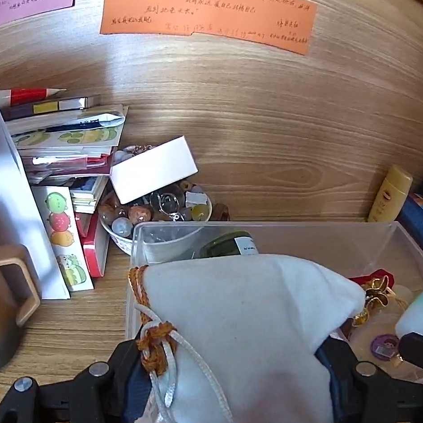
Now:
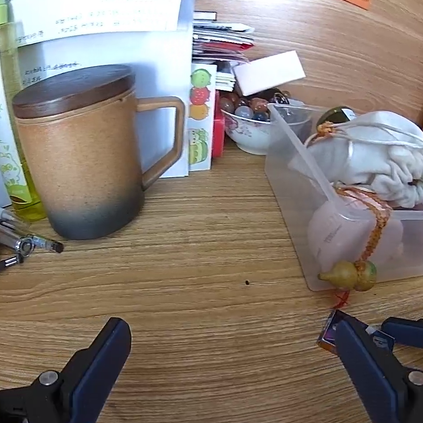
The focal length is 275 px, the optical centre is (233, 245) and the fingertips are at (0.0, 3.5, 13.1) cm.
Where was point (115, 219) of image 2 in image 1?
out of view
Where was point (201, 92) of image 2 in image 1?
[60, 218]
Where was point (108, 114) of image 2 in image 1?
out of view
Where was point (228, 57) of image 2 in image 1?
[86, 172]
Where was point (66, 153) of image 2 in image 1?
out of view
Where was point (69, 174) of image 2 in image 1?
out of view
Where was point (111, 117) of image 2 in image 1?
out of view
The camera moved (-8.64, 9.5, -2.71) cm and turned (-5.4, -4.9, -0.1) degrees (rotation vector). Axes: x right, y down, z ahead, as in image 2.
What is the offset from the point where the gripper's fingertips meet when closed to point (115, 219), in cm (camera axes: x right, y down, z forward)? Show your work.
In image 1: out of view, so can't triangulate
Depth ≈ 18.6 cm
Right of the camera ≈ -8.6 cm
Down from the camera ≈ -1.9 cm
From the fingertips = (right, down, depth) − fingertips = (-8.6, -1.9, 18.6) − (0.0, 3.5, 13.1) = (-8.6, -5.4, 5.5) cm
Would the fingertips close on that exact spot? no
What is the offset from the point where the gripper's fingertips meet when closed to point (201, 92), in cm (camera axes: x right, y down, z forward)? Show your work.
In image 1: (60, 218)
Lens distortion: too large to triangulate
Depth ≈ 21.1 cm
Right of the camera ≈ -2.8 cm
Down from the camera ≈ -13.2 cm
From the fingertips = (right, down, depth) − fingertips = (-2.8, -13.2, 21.1) − (0.0, 3.5, 13.1) = (-2.8, -16.7, 8.0) cm
Would the fingertips close on that exact spot? no
